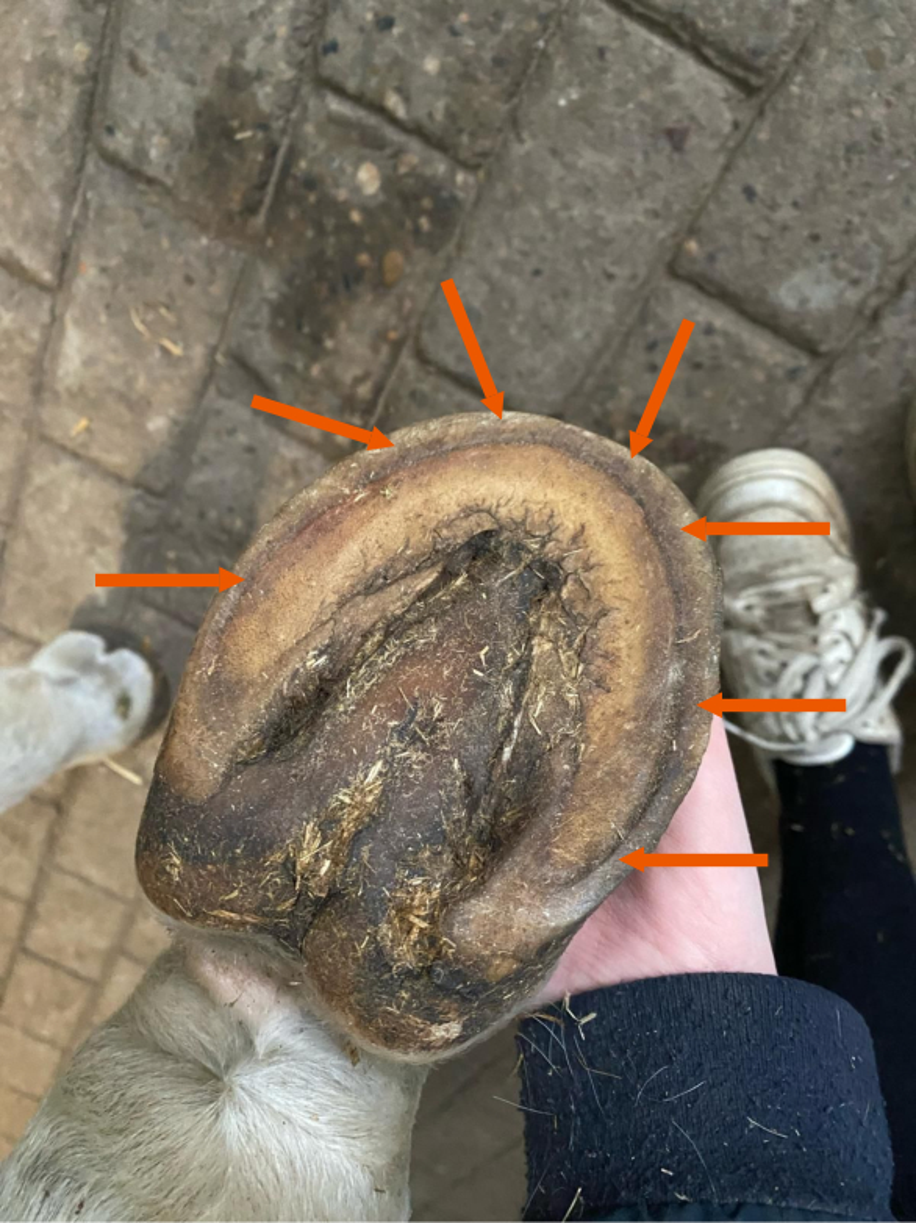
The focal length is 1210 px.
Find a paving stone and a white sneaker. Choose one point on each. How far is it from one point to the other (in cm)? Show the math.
Paving stone: at (347, 258), depth ~ 70.2 cm
White sneaker: at (801, 613), depth ~ 73.3 cm
Offset across the image ~ 34.0 cm
Depth offset = 73.3 - 70.2 = 3.1 cm
Distance = sqrt(offset across the image**2 + depth offset**2) = sqrt(34.0**2 + 3.1**2) = 34.1 cm
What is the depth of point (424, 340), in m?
0.71
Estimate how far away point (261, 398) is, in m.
0.74
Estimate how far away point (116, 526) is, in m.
0.80
